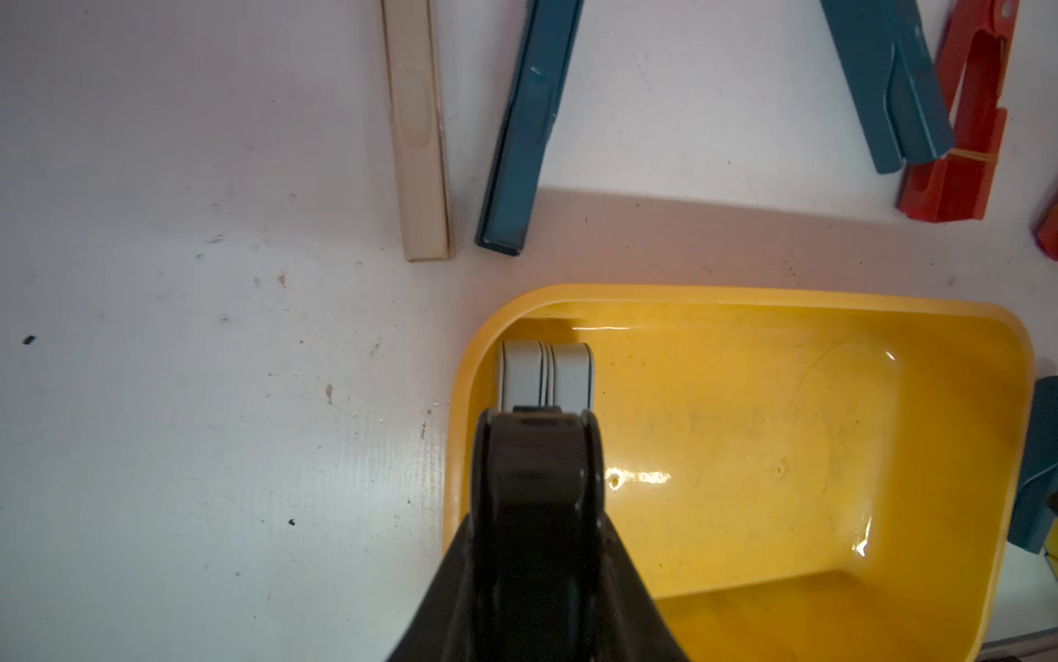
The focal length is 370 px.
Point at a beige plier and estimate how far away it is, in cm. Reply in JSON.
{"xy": [417, 125], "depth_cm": 17.3}
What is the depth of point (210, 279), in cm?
19.1
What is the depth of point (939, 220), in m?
0.27
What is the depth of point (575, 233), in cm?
22.6
